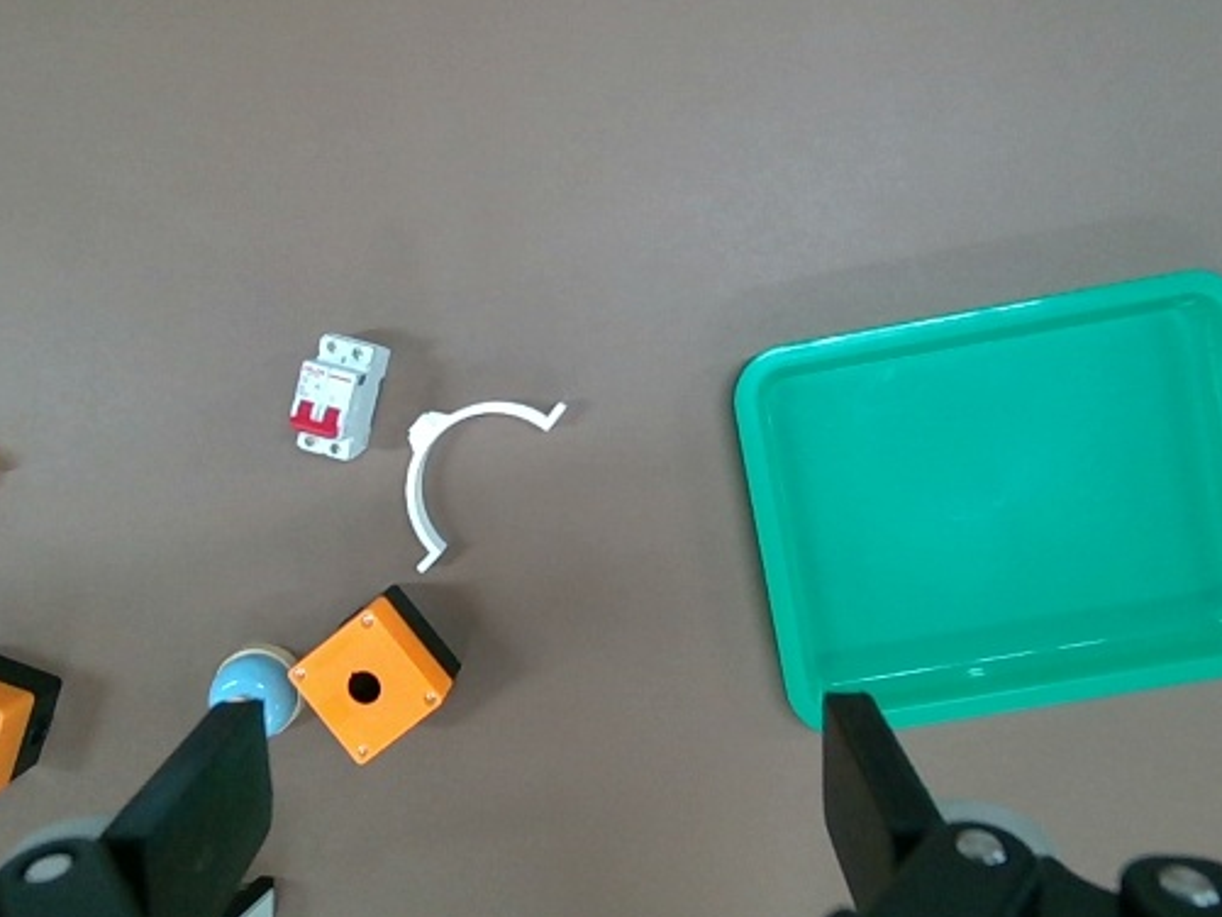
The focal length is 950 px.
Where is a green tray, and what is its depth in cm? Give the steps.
Position in the image: (1018, 501)
Opposite edges: (984, 311), (1051, 703)
Apparent size = sqrt((1051 - 984)^2 + (703 - 311)^2) = 398 px
Actual size: about 26.1 cm
Depth = focal length * actual size / apparent size = 950 * 26.1 / 398 = 62.3 cm
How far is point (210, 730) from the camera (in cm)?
13.6
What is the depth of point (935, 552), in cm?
63.8
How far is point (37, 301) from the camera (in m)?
0.672
